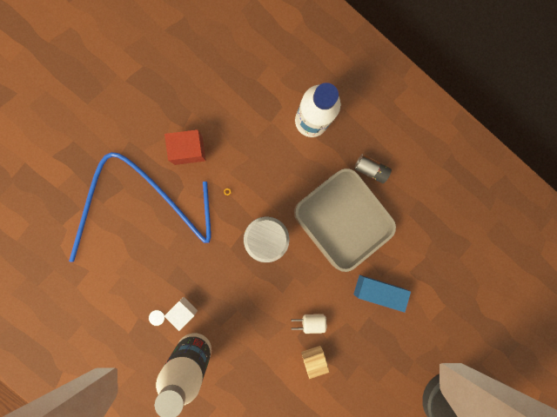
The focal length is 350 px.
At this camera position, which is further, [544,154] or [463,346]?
[544,154]

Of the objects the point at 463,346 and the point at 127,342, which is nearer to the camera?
the point at 127,342

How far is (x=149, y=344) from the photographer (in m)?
0.518

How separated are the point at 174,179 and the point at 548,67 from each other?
629 millimetres

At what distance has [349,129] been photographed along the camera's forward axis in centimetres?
54.7

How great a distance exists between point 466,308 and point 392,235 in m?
0.175

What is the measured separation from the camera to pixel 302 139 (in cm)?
54.1

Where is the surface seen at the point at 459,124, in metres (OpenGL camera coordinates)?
(0.291, 0.135, -0.559)

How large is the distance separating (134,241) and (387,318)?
0.405m

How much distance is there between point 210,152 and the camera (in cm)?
53.2

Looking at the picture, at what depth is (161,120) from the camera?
0.528 meters

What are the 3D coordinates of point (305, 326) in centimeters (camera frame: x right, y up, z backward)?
(4.0, -17.3, -51.1)

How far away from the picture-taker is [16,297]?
1.665ft

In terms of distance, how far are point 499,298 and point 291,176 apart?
1.266 ft

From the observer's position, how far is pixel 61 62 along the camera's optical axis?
521 mm

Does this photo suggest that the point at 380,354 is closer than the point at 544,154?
Yes

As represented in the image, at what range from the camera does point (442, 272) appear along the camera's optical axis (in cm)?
55.0
